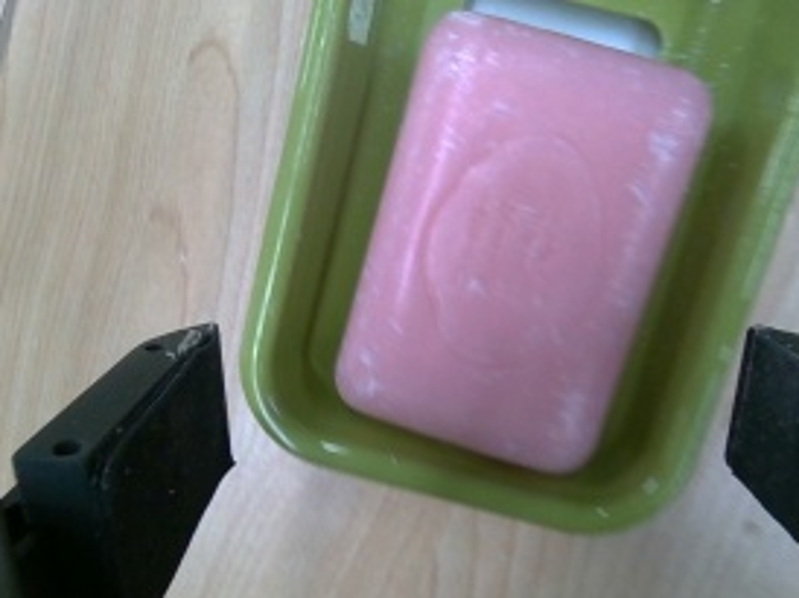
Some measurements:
> Could you tell me how long the pink soap bar is in the real world?
I'd guess 7.2 cm.
> Ignore everything else; how wide is the pink soap bar?
Roughly 4.9 cm.
> In the actual world, the green soap dish at pixel [759, 48] is how far from the pink soap bar at pixel [552, 129]?
roughly 5.2 cm
> Estimate the distance between the camera and the green soap dish.
The green soap dish sits about 12.2 cm away.
